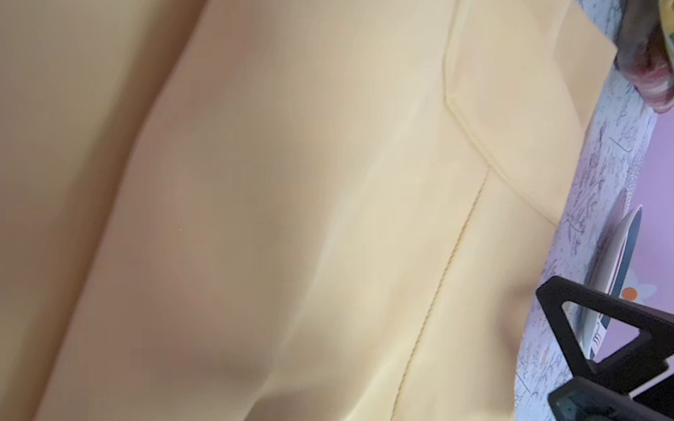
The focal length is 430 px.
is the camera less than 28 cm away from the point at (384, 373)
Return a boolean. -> True
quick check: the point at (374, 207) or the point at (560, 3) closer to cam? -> point at (374, 207)
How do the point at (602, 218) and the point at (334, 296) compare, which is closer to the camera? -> point at (334, 296)
